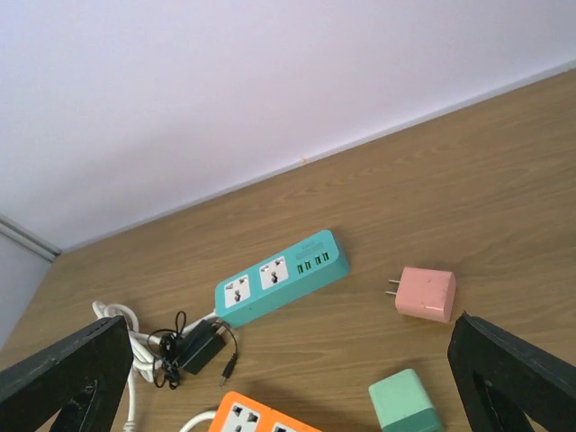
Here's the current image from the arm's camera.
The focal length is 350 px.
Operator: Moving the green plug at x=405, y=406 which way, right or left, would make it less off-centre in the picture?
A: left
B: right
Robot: A
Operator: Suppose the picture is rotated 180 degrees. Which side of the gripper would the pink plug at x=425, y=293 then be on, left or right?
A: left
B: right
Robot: A
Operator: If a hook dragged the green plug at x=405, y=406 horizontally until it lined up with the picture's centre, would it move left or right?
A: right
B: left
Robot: B
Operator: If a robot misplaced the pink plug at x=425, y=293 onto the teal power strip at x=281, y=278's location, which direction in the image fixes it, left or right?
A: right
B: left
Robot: A
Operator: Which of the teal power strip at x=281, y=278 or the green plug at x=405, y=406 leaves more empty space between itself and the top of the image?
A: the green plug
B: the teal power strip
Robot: A
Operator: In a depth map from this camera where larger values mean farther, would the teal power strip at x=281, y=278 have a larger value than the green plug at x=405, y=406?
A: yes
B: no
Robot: A
